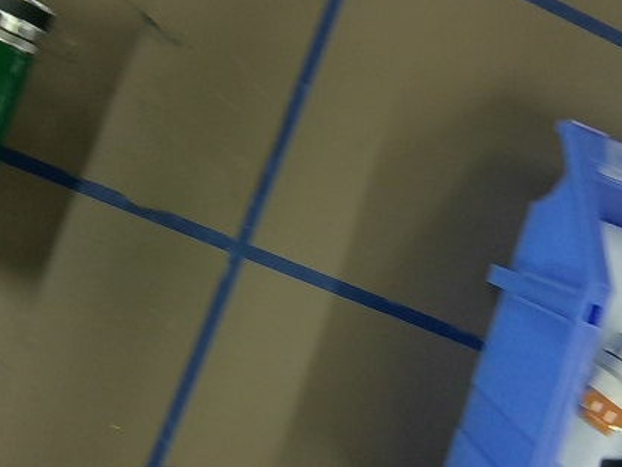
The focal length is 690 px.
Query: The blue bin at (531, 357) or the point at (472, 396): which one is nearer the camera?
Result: The blue bin at (531, 357)
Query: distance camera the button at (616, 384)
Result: 18.5 inches
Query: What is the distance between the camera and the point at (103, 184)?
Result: 18.1 inches
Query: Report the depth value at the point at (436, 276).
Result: 19.2 inches
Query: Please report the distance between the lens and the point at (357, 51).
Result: 18.4 inches
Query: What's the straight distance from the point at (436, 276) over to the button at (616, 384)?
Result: 5.6 inches
